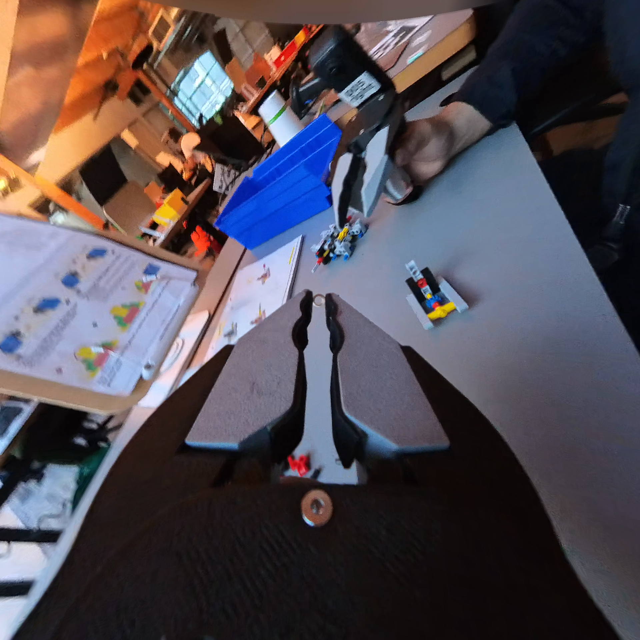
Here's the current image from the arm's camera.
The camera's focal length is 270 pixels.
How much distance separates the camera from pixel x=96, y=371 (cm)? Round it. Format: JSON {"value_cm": 42}
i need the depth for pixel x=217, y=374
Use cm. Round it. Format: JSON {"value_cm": 8}
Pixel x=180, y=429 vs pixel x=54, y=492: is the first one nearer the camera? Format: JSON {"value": true}
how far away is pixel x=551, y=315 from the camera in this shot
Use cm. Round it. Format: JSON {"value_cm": 20}
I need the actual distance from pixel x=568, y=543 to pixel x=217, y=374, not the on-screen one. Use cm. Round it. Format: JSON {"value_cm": 19}
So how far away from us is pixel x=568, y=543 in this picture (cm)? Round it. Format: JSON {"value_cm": 14}
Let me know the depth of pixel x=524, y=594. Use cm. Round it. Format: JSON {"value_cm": 4}
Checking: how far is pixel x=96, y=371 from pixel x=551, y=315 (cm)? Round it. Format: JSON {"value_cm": 58}
